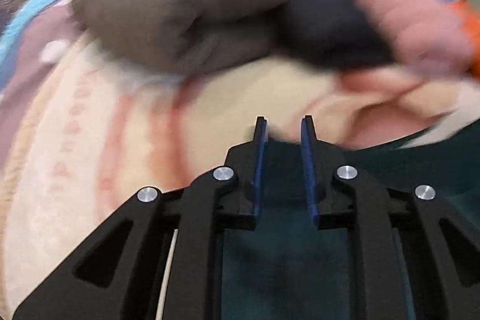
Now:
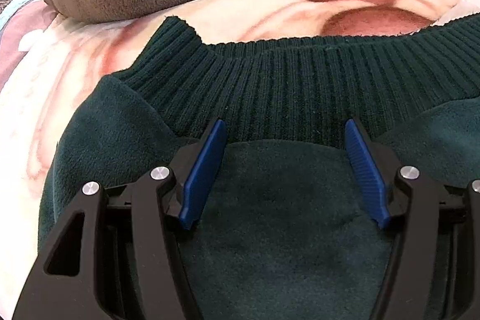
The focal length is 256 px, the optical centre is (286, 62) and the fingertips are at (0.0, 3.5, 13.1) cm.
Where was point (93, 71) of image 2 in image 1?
[159, 133]
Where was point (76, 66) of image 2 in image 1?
[135, 119]
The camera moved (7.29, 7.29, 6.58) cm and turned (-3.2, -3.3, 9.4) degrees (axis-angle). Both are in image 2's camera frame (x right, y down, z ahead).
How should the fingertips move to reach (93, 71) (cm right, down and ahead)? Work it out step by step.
Same point in image 1: (159, 133)
Lens distortion: too large to triangulate
Depth: about 19.1 cm
Right of the camera: about -18.3 cm
Down from the camera: about 0.9 cm
Offset = (right, down, depth) - fingertips = (-18.3, 0.9, 19.1) - (0.0, 3.5, 13.1) = (-18.3, -2.6, 6.0) cm
Between the fingers? no
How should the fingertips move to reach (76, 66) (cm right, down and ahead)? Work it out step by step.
Same point in image 1: (135, 119)
Lens distortion: too large to triangulate
Depth: about 20.1 cm
Right of the camera: about -22.2 cm
Down from the camera: about 0.4 cm
Offset = (right, down, depth) - fingertips = (-22.2, 0.4, 20.1) - (0.0, 3.5, 13.1) = (-22.2, -3.1, 7.0) cm
Between the fingers? no
